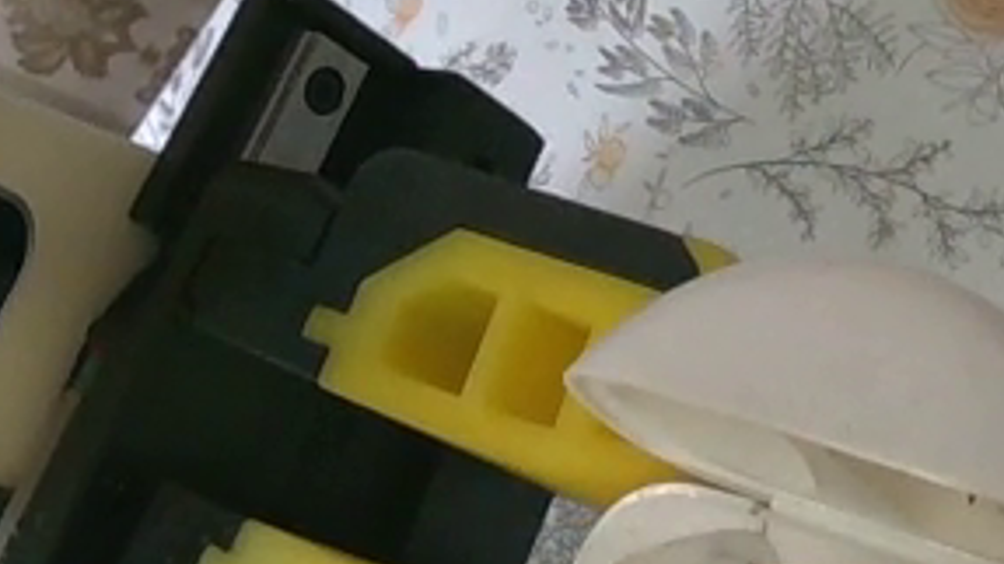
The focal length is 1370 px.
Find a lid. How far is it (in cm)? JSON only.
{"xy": [865, 397], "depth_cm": 9.4}
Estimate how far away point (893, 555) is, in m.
0.100
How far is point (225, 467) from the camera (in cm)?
14.7
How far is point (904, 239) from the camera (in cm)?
36.7
